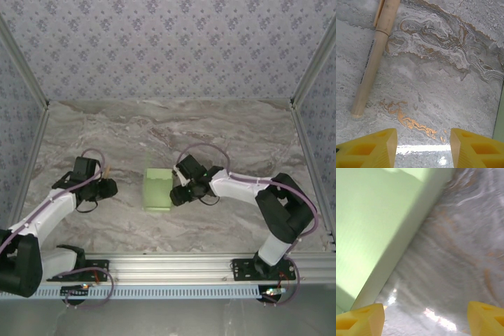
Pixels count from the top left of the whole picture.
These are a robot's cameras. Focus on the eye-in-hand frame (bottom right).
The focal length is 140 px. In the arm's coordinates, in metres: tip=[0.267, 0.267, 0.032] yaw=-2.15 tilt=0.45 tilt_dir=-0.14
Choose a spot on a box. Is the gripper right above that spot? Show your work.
Box: pixel (361, 229)
Going straight down, the gripper lands at: (430, 299)
Gap right in the image ≈ -0.055 m
Gap up in the image ≈ 0.056 m
Image right, in the arm's axes = (cos(yaw), sin(yaw)) = (cos(-2.15), sin(-2.15)) = (-0.547, -0.837)
Image up, in the arm's axes = (-sin(yaw), cos(yaw)) = (0.837, -0.547)
Move = gap right × image right + gap up × image up = -0.055 × (-0.547, -0.837) + 0.056 × (0.837, -0.547) = (0.077, 0.015) m
New position = tip + move = (0.267, 0.267) + (0.077, 0.015) = (0.344, 0.282) m
Distance to move = √(0.077² + 0.015²) = 0.078 m
Lined up (within 0.02 m)? 0.078 ≥ 0.02, so no
